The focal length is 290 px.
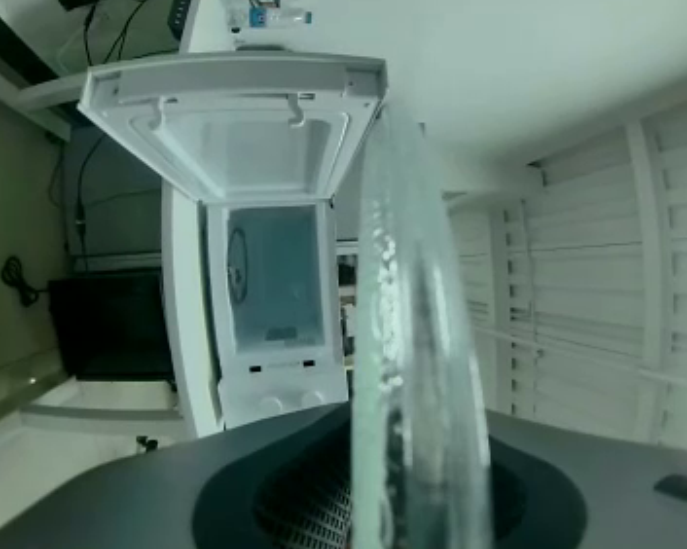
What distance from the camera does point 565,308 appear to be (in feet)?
6.486

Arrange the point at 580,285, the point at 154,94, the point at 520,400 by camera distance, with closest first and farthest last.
the point at 154,94
the point at 580,285
the point at 520,400

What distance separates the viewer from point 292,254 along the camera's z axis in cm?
58.8

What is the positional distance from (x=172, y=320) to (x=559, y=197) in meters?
2.568

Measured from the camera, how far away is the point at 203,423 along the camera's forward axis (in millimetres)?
467

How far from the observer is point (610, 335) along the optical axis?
1570 millimetres

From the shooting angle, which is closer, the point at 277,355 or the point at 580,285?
the point at 277,355

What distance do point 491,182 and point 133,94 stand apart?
2272 mm

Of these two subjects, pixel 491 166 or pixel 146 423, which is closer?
pixel 146 423

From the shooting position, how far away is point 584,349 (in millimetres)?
1789

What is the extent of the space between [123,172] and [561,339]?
2.978m

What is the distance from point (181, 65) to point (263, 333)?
0.490m

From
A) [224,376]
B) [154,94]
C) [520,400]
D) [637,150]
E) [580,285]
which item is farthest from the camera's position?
[520,400]

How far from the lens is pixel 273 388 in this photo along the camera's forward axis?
0.550 metres

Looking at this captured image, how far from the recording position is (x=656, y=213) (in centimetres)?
107.9

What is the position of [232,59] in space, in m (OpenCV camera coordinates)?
(-0.088, -0.160, 0.188)

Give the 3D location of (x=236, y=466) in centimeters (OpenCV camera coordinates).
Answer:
(-2.9, 5.0, 6.9)

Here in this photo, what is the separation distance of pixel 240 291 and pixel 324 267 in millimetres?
173

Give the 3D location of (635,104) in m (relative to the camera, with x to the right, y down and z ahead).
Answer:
(1.479, -0.885, 0.933)

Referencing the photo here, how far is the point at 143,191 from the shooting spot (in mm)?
961

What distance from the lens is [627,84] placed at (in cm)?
79.9

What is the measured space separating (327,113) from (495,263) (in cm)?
290.8

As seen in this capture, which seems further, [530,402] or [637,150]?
[530,402]
